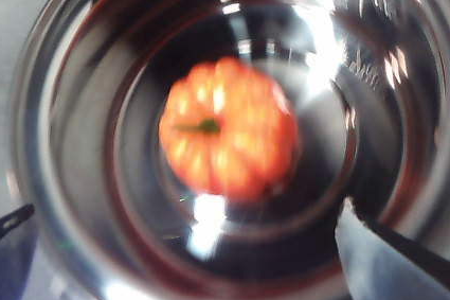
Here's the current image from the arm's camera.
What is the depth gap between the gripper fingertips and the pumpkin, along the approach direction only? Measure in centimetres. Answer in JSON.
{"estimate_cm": 11.6}
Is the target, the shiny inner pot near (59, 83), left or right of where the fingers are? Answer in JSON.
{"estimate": "left"}
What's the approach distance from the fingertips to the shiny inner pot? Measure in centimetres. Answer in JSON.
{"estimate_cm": 14.5}
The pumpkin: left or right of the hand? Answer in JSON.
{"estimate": "right"}
